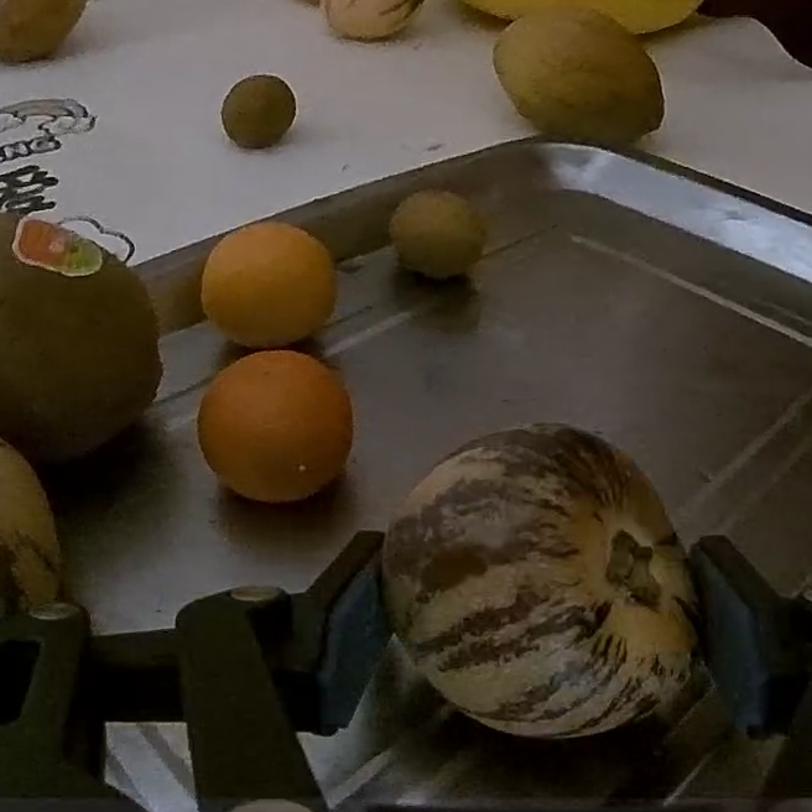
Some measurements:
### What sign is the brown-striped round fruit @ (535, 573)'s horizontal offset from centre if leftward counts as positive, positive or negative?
negative

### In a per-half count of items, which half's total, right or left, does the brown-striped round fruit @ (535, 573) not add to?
left

